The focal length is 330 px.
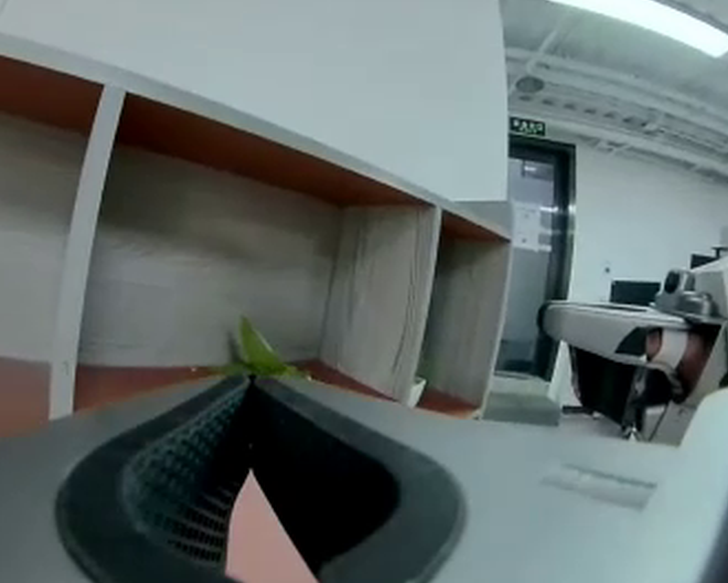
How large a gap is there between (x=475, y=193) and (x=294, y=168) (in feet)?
1.512

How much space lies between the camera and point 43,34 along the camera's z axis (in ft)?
0.465

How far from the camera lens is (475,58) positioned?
0.604 m

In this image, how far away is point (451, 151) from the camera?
1.885 ft

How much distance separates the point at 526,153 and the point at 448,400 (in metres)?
3.579

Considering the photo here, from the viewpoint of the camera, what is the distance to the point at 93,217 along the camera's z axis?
117 millimetres

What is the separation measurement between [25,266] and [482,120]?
745mm

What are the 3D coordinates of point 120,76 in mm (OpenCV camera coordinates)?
(-112, -102, 108)

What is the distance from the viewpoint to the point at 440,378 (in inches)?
23.99

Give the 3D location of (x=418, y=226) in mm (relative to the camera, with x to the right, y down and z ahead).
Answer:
(58, -66, 356)

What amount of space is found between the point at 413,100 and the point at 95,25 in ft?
1.537

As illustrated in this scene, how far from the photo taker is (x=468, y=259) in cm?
58.6

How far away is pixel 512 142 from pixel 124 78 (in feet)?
12.894

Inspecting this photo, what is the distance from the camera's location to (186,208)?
27.1 cm

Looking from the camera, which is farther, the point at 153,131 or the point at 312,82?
the point at 312,82

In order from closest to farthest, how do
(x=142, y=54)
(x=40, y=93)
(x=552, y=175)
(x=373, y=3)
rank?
(x=40, y=93), (x=142, y=54), (x=373, y=3), (x=552, y=175)

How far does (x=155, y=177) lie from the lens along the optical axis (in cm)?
24.1

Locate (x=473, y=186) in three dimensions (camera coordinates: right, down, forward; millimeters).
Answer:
(208, -185, 618)

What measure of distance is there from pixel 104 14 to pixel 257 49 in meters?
0.175

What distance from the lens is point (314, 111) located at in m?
0.373

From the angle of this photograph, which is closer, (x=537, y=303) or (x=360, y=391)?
(x=360, y=391)

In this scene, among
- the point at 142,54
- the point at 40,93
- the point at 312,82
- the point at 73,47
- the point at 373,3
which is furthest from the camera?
the point at 373,3
